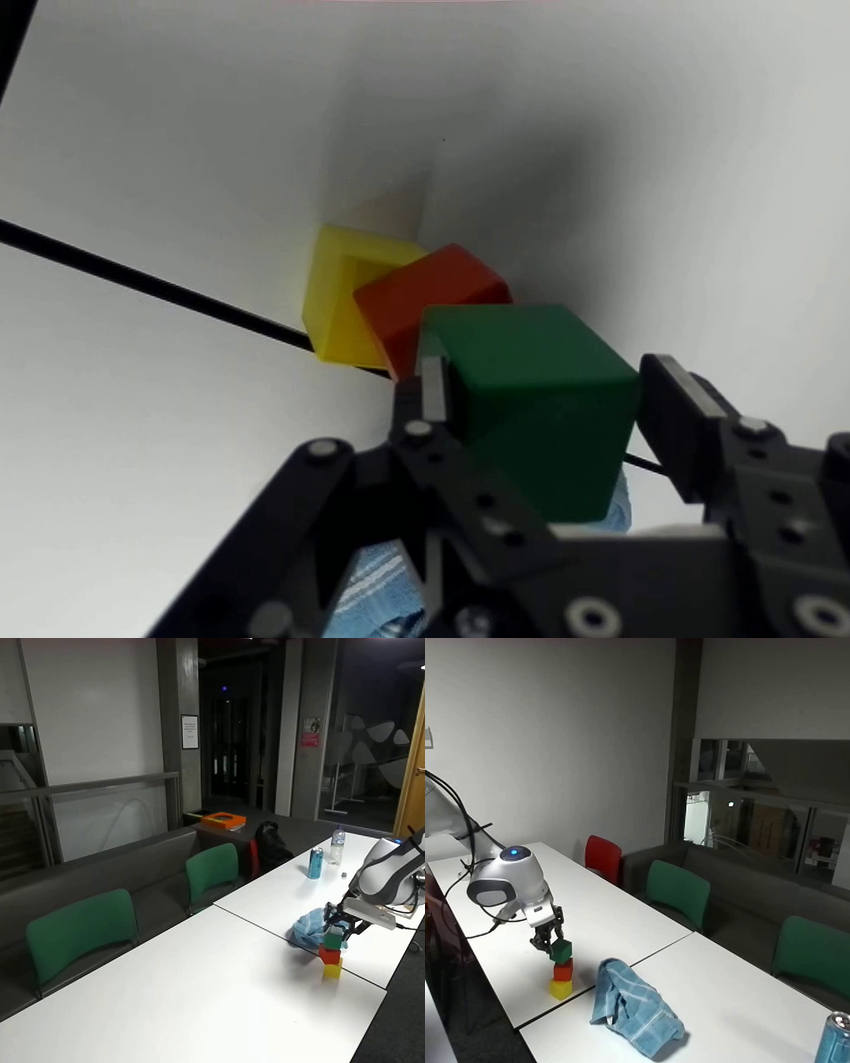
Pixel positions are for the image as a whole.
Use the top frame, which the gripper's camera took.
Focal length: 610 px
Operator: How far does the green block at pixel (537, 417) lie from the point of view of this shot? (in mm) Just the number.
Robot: 155
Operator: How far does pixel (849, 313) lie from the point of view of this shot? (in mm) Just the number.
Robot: 435
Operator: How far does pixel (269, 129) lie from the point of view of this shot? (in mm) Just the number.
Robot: 267
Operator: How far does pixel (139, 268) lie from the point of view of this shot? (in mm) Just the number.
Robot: 272
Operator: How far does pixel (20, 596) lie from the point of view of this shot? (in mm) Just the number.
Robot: 318
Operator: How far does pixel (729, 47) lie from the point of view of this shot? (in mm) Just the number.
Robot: 322
